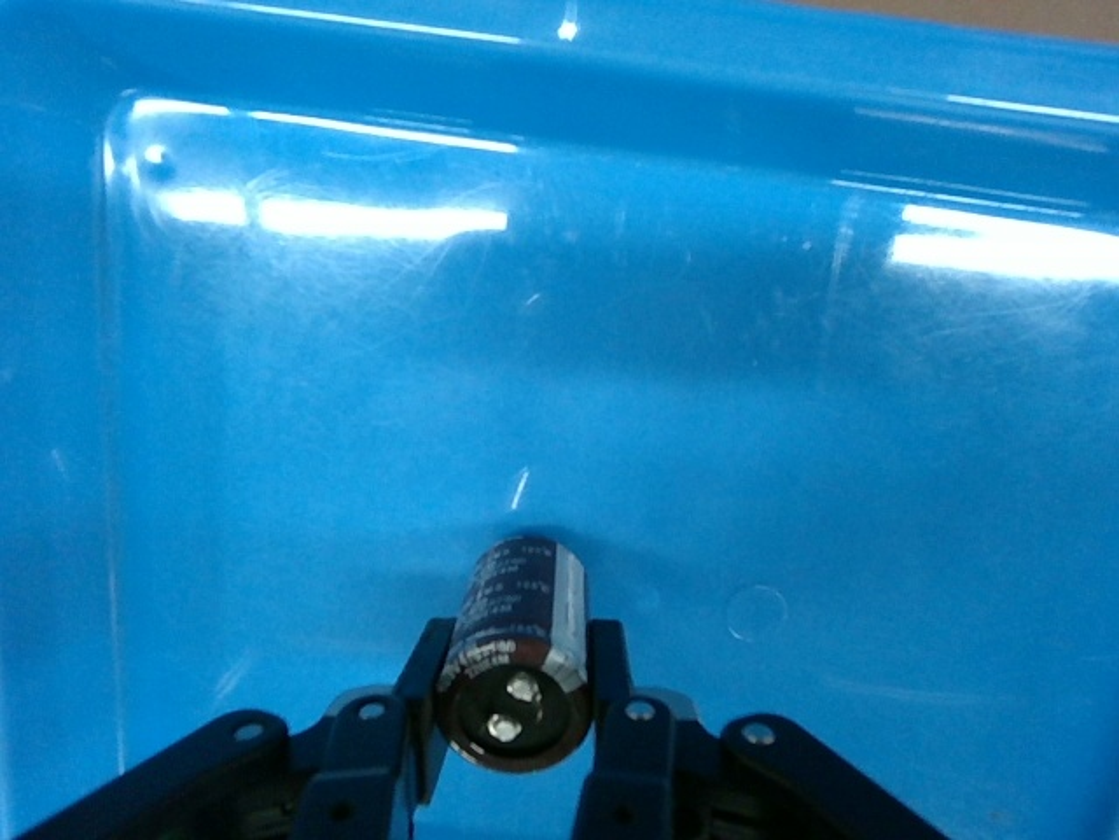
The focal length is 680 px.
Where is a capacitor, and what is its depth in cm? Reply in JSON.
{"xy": [511, 690], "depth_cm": 12.6}
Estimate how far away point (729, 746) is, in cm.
10.8
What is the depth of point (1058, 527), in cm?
17.1
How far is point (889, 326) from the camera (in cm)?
16.0
